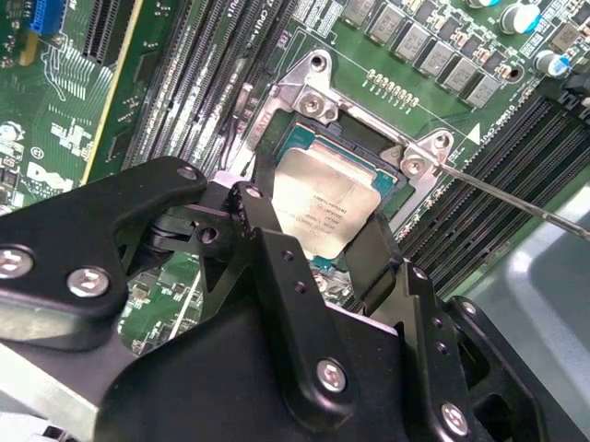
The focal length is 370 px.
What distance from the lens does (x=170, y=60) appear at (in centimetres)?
13.0

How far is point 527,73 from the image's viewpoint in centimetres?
12.9

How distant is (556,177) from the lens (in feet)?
0.483

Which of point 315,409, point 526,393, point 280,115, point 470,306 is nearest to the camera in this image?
point 315,409

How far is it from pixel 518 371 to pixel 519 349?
6.3 cm

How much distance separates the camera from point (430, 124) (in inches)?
5.51

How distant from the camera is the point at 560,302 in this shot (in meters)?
0.142

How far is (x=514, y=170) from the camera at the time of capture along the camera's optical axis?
0.481 feet

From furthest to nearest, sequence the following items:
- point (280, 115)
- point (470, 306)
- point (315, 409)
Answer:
point (280, 115) > point (470, 306) > point (315, 409)

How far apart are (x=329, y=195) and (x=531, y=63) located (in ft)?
0.280

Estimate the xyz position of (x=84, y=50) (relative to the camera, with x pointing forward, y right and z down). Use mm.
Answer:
(121, -70, -57)

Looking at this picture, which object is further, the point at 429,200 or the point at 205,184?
the point at 429,200

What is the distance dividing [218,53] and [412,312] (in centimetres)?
10.7

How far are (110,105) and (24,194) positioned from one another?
0.295 ft

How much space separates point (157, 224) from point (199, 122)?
57 mm

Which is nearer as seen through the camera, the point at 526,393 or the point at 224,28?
the point at 526,393

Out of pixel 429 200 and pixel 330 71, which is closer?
pixel 330 71

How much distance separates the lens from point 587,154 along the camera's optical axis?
0.462 ft

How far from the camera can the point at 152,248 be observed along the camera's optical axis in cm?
9.8

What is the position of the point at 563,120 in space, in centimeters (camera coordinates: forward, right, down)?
(13.4, 10.1, -3.7)

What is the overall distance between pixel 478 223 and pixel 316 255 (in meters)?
0.073

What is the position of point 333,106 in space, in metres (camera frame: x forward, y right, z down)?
(0.136, 0.015, -0.042)

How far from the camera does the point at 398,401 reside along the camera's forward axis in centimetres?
7.3
